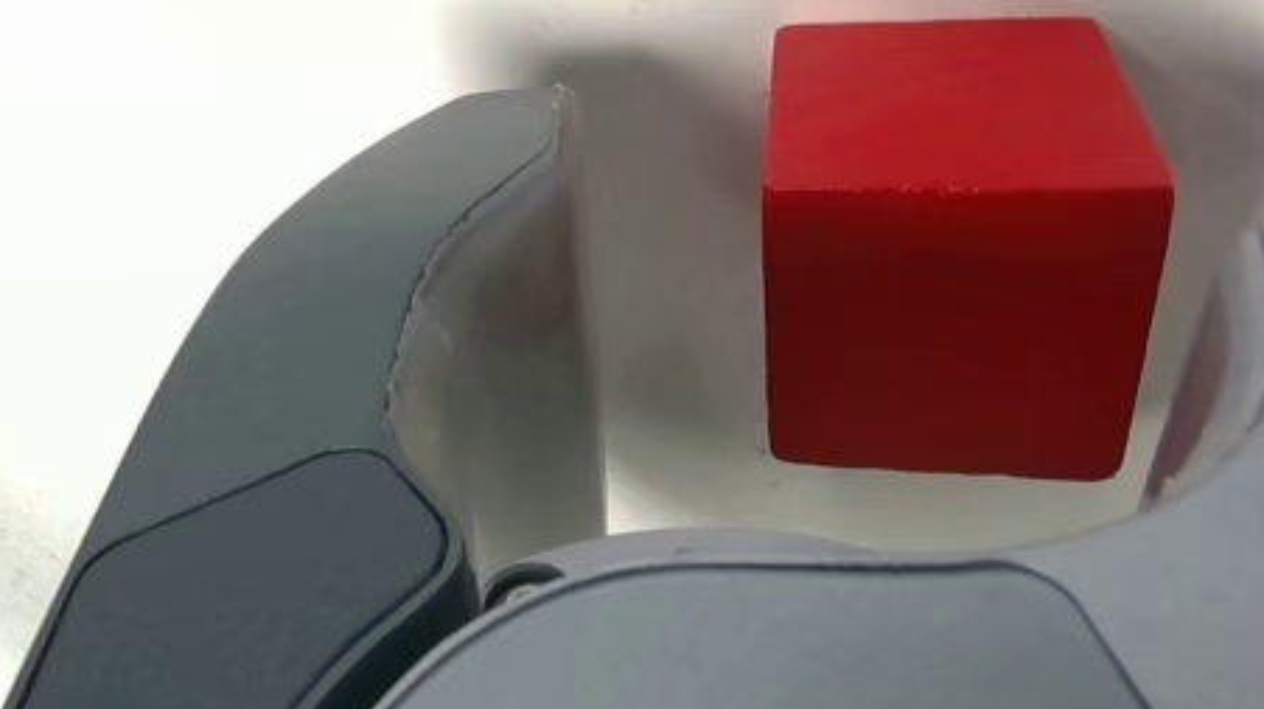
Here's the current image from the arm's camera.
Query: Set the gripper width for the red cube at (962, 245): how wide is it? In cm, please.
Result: approx. 3.9 cm
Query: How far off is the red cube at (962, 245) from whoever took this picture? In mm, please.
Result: approx. 111 mm
